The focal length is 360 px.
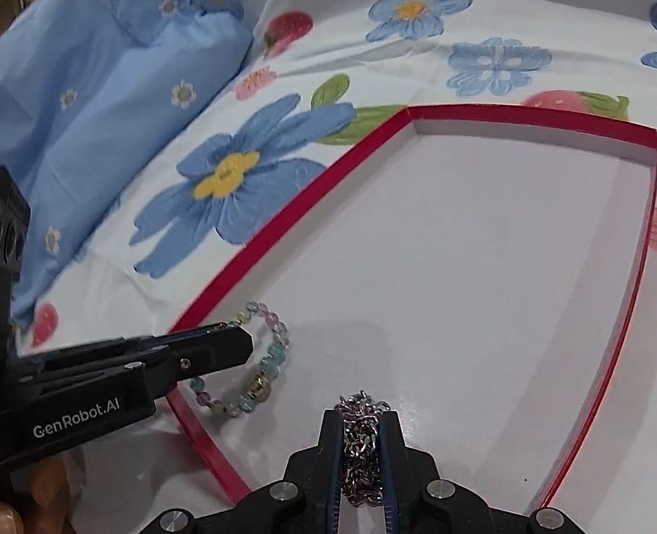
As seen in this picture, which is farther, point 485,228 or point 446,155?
point 446,155

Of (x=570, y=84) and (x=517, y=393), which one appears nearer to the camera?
(x=517, y=393)

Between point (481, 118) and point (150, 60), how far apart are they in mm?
594

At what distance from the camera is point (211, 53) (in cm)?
53.9

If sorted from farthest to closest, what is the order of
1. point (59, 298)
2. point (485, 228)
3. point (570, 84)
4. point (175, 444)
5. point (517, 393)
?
point (59, 298)
point (570, 84)
point (485, 228)
point (175, 444)
point (517, 393)

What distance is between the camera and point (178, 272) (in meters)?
0.29

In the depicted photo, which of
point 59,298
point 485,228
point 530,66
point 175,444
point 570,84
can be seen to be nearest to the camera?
point 175,444

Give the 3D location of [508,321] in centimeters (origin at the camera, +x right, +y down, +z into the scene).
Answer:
(7.9, 2.2, 14.2)

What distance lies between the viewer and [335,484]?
0.07m

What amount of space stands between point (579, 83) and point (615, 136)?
0.10 meters

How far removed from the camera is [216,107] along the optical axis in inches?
20.90

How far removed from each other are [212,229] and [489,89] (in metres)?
0.29

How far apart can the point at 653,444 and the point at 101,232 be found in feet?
2.00

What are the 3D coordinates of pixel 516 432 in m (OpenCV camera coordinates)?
(0.069, 0.058, 0.107)

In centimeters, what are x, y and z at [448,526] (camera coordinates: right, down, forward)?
(2.4, 5.3, 5.7)

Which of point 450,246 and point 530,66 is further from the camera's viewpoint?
point 530,66

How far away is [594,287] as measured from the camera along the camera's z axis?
131 millimetres

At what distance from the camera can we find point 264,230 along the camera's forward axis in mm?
242

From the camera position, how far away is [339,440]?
9.6cm

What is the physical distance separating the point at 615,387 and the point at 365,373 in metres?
0.11

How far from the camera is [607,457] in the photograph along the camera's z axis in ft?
0.28

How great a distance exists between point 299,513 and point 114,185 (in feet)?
1.93

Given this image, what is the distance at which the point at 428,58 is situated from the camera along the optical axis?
1.152ft
